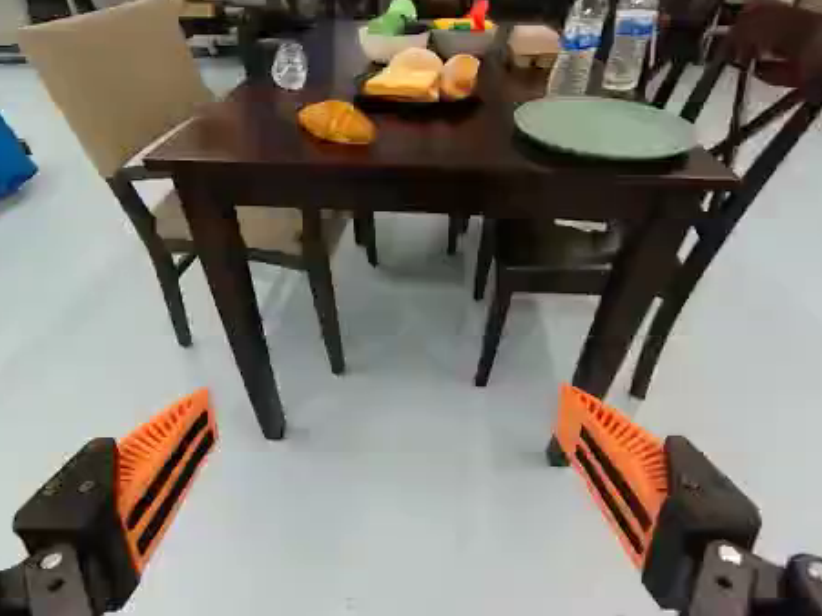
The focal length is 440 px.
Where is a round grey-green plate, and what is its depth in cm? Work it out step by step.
Pixel: (609, 130)
Edges: (515, 124), (696, 135)
Apparent span = sqrt((696 - 515)^2 + (135 - 124)^2) = 181 px
Actual span ≈ 25.4 cm
Distance = focal length * actual span / apparent span = 440 * 25.4 / 181 = 61.7 cm
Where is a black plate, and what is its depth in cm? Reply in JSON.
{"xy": [421, 101], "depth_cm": 73.8}
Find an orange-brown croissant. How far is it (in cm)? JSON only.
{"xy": [336, 121], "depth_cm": 62.0}
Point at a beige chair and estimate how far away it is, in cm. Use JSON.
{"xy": [117, 79], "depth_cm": 93.0}
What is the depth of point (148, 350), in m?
1.329
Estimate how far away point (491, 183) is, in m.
0.578
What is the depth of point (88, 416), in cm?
115.6
